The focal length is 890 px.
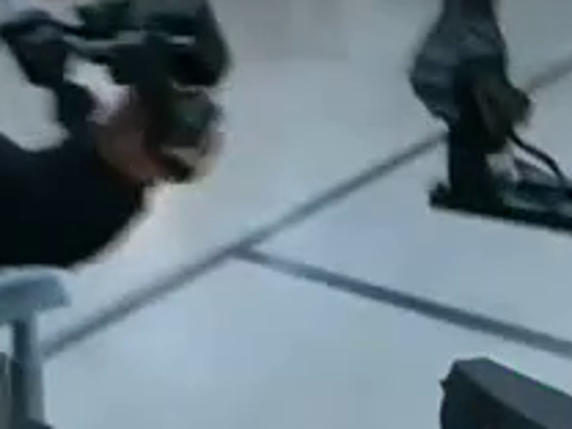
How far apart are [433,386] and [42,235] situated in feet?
4.730

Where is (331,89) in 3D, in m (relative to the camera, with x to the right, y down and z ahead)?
(0.189, -0.586, 4.279)

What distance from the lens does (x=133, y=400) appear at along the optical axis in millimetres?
2036

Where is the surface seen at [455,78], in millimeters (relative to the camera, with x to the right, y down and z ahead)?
(137, -114, 782)

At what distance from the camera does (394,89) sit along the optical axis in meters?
4.155

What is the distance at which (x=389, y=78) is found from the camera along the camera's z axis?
4.307 m

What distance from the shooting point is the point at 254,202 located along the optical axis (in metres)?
3.092

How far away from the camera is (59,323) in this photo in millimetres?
2423

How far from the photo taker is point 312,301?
7.952 feet

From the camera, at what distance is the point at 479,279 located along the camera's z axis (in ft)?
8.040

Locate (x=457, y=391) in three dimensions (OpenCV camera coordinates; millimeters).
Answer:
(19, 20, 104)

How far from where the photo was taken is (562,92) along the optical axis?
3676 millimetres

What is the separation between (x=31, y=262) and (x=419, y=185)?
7.960ft

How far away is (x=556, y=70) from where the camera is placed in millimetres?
3904
